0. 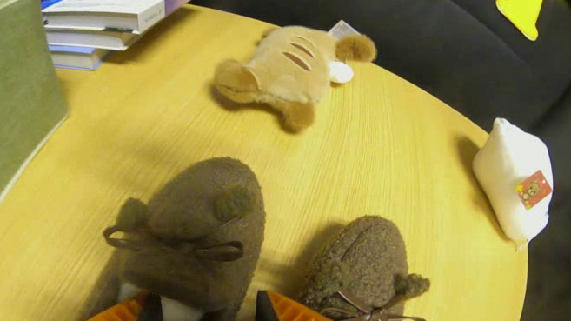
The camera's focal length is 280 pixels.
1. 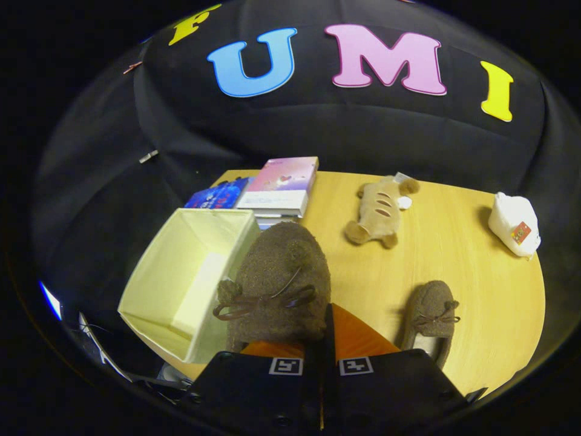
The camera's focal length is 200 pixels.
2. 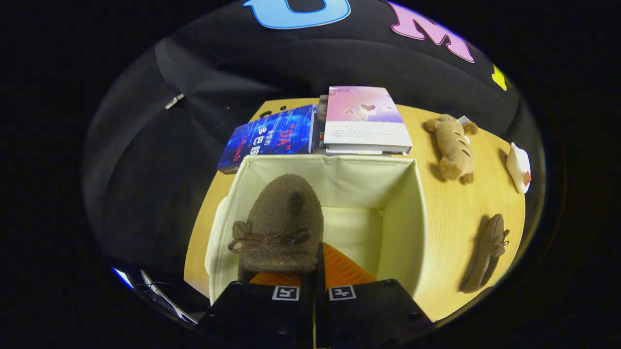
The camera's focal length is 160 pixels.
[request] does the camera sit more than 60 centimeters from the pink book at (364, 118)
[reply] No.
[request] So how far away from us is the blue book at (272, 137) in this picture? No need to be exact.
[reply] About 35 centimeters from the camera.
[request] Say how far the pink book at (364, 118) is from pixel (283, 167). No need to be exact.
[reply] The distance is about 20 centimeters.
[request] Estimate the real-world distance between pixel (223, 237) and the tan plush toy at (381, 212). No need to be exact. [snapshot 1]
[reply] Close to 34 centimeters.
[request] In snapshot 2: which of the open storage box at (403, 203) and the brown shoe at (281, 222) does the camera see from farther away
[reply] The open storage box is the farther one.
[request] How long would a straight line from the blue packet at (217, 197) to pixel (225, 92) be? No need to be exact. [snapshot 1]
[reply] Just about 47 centimeters.
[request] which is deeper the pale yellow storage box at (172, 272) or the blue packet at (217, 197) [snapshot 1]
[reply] The blue packet, by depth.
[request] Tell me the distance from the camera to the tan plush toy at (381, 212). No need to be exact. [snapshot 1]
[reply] The camera is 39 centimeters from the tan plush toy at (381, 212).
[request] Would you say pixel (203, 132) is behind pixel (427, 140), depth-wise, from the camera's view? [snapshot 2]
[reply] Yes.
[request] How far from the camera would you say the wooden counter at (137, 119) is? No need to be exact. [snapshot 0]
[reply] Somewhere near 25 centimeters.
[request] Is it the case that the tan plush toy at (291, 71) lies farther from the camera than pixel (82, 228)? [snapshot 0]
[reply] Yes.
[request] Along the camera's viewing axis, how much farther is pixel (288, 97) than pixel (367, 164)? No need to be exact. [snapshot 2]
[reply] 43 centimeters, approximately.
